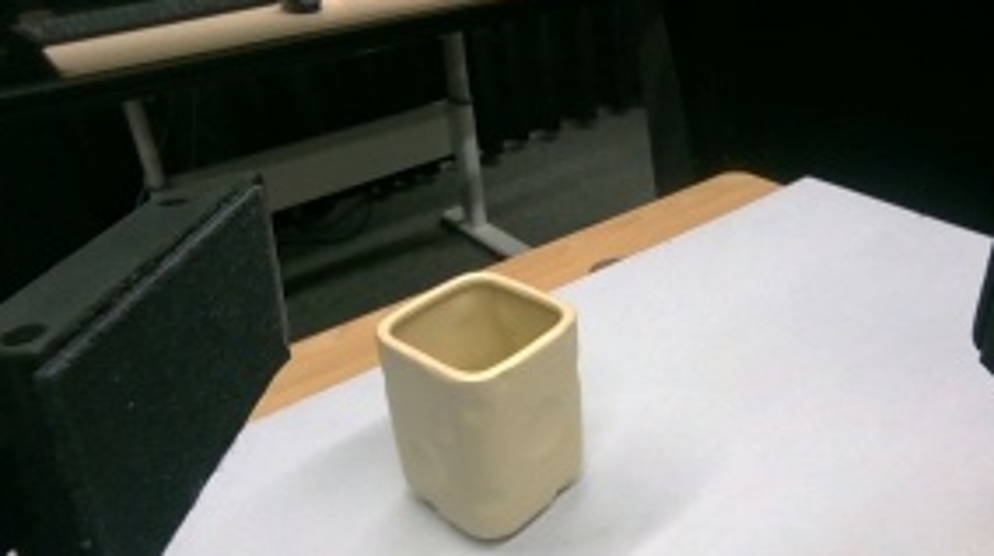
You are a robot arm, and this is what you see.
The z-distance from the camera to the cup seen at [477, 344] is 42.7cm.
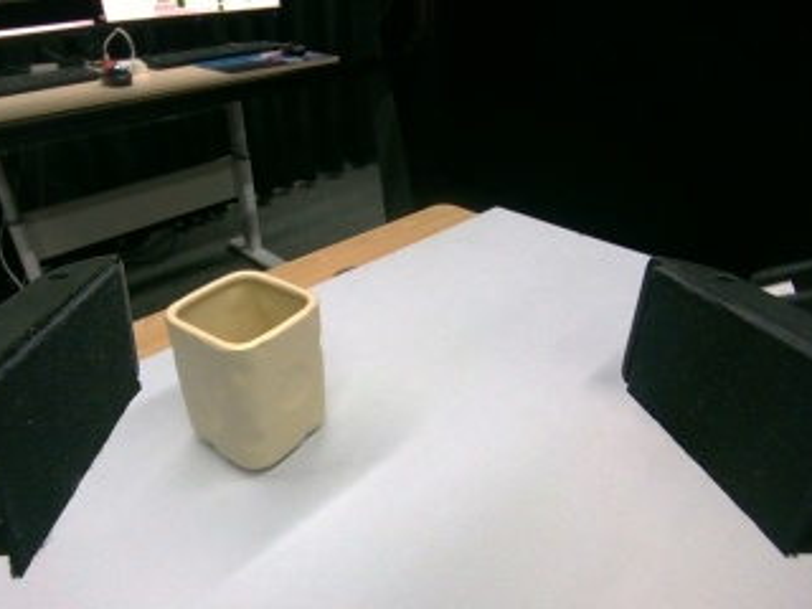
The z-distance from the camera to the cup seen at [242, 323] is 40.8cm.
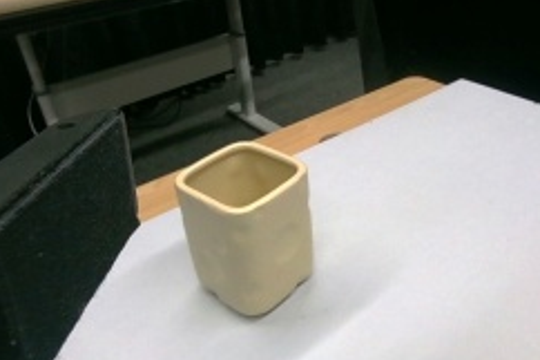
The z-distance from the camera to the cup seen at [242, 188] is 41.5cm.
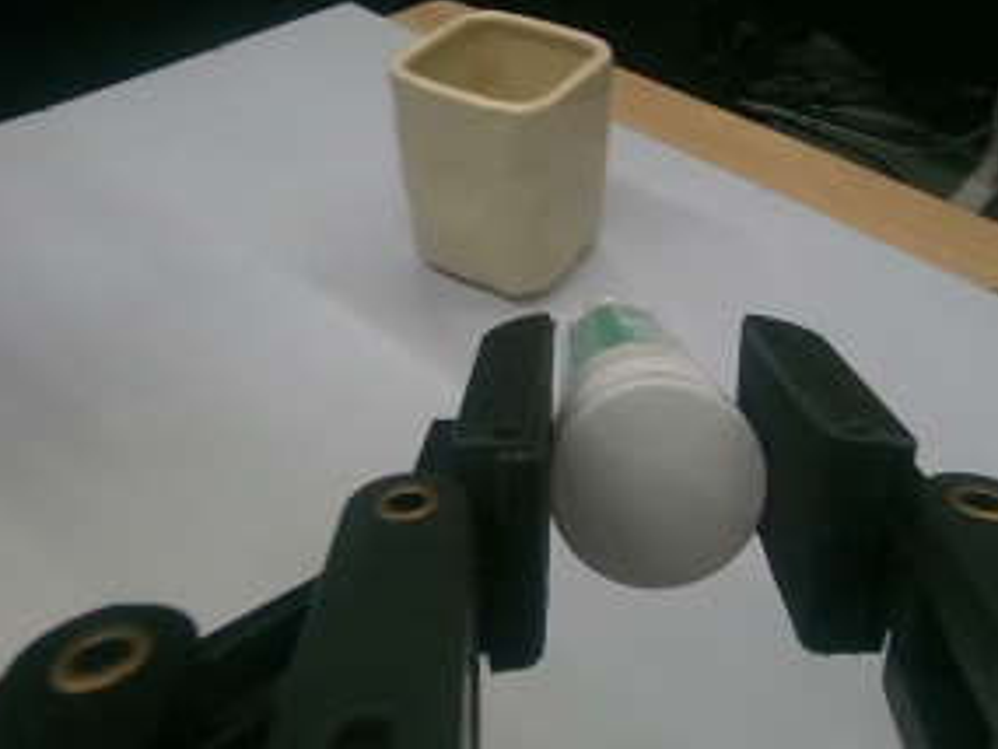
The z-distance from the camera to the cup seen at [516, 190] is 32.9cm.
